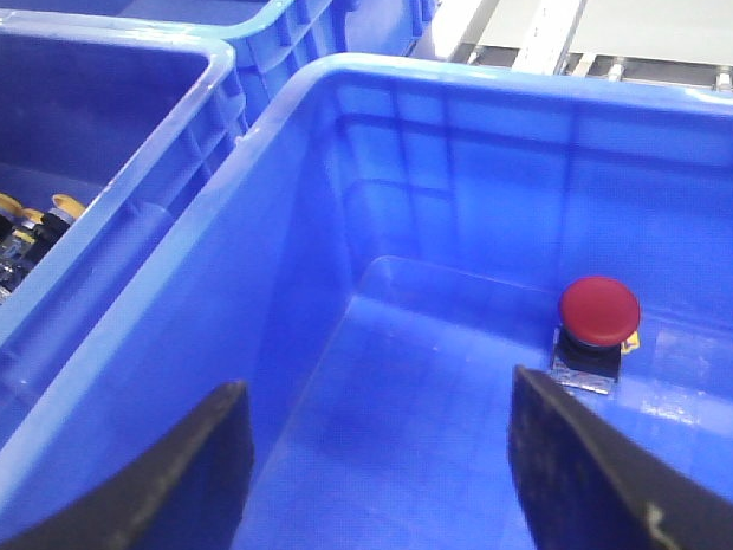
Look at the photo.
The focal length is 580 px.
depth of the blue box seen at (277, 214):
284 mm.
closer to camera (the spot at (173, 143) vs the spot at (148, 377)):
The spot at (148, 377).
nearest pick (the red button seen at (599, 310), the spot at (196, 234)):
The spot at (196, 234).
the spot at (294, 356) depth value:
336 mm.
the red button seen at (599, 310) to the spot at (196, 234) dist:
188 mm.
